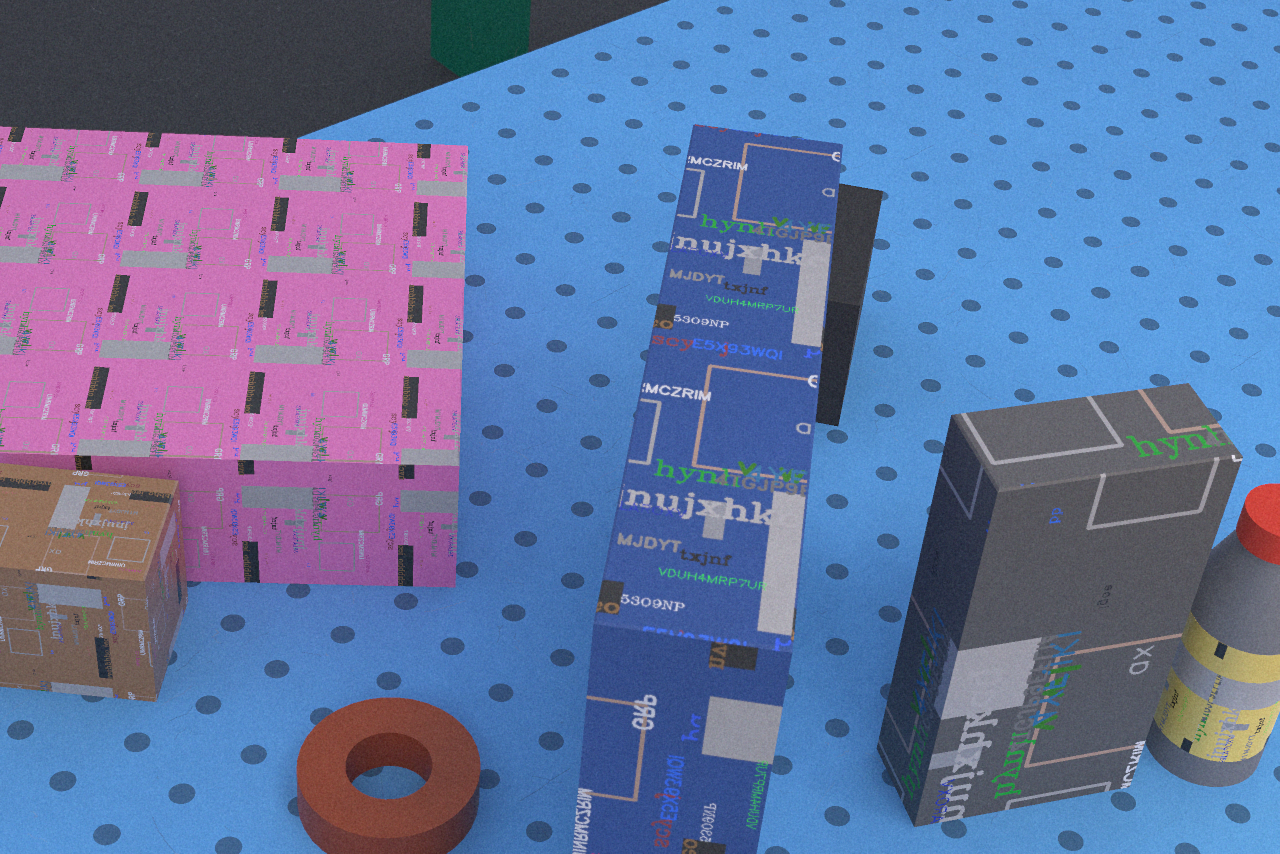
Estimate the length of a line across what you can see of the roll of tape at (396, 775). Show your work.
Actual size ≈ 6.7 cm
Edge pixels: (296, 775), (479, 775)
Size in pixels = 479 − 296 = 183 px
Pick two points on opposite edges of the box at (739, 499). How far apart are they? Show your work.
Actual size ≈ 5.6 cm
Edge pixels: (621, 487), (806, 506)
Size in pixels = √((806 − 621)² + (506 − 487)²) = 186 px
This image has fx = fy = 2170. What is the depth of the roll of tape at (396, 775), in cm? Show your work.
Distance = focal length × actual size / size in pixels = 2170 × 6.7 / 183 = 79.4 cm
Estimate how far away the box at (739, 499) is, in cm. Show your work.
Distance = focal length × actual size / size in pixels = 2170 × 5.6 / 186 = 65.3 cm
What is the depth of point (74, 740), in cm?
82.1
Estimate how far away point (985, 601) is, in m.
0.744
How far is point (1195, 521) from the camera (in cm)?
74.8
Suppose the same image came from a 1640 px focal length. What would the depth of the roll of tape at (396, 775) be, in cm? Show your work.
Distance = focal length × actual size / size in pixels = 1640 × 6.7 / 183 = 60.0 cm
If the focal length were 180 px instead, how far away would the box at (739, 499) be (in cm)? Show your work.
Distance = focal length × actual size / size in pixels = 180 × 5.6 / 186 = 5.4 cm
